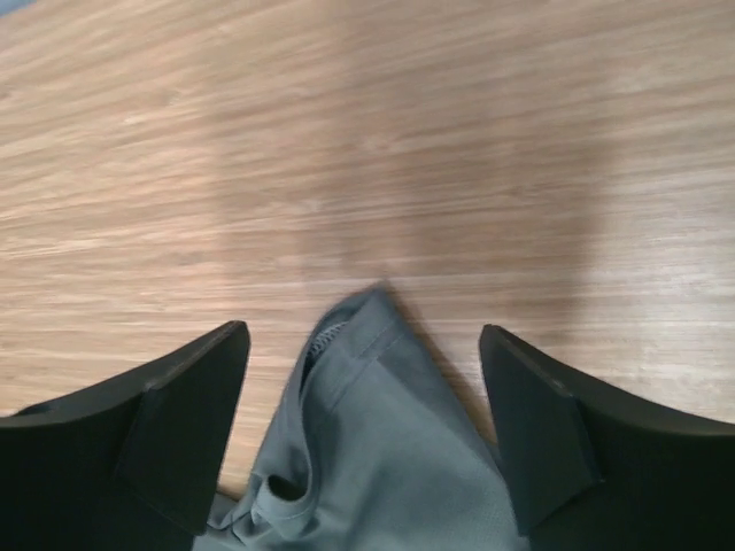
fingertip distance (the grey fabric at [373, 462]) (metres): 0.074
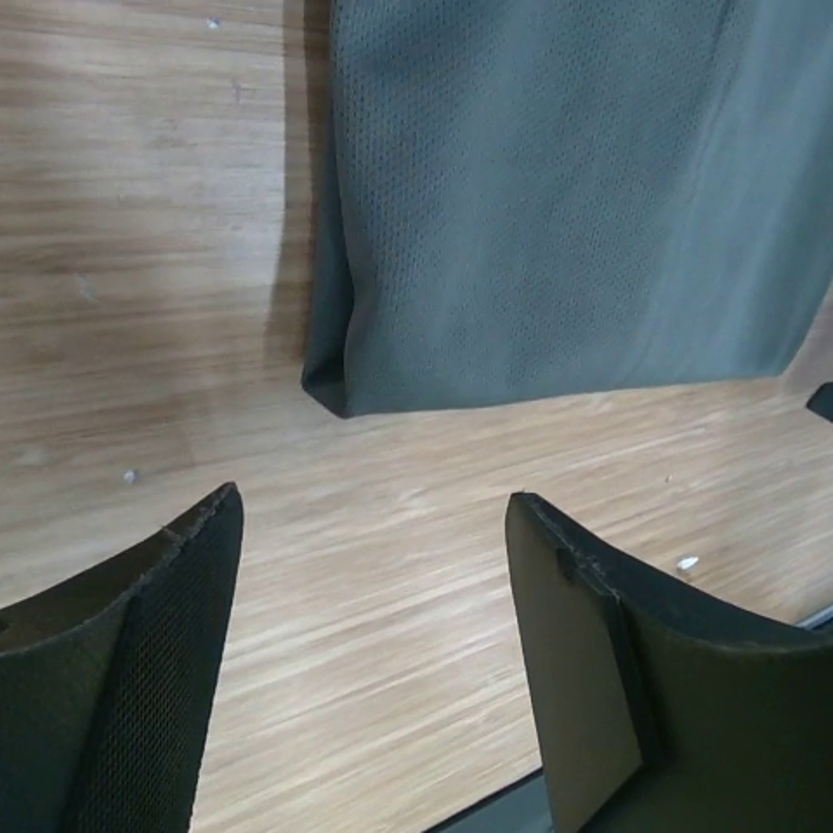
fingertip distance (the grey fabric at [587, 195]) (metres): 0.089
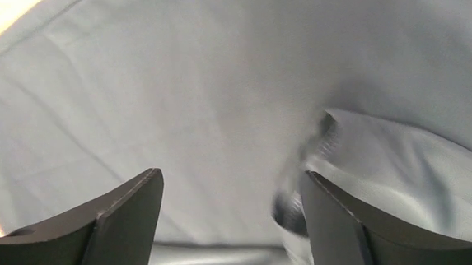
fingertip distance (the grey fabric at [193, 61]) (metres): 0.083
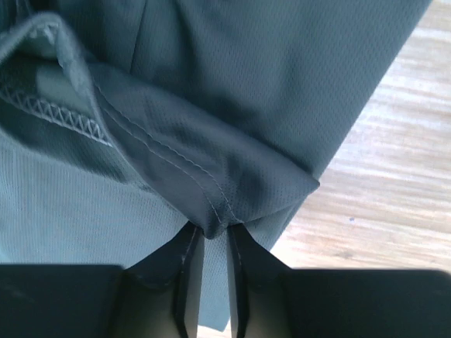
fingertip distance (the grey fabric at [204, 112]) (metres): 0.055
